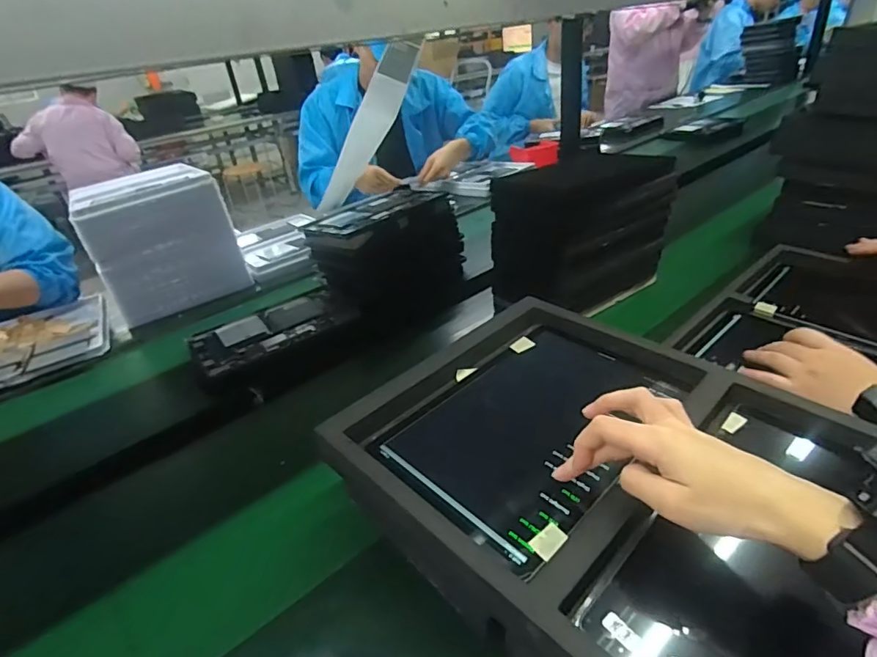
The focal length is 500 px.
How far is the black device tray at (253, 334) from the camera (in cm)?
82.2
